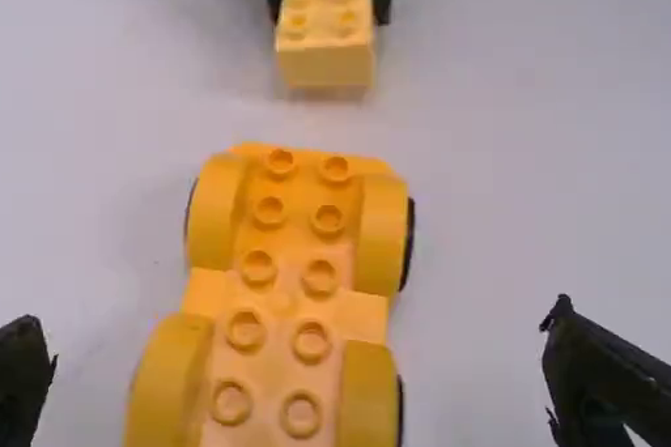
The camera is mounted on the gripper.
**Question:** Estimate the gripper-frame move that brings the fingertips to the yellow block located at 326,20.
**Answer:** Move 0.010 metres to the right, 0.039 metres up and 0.102 metres forward.

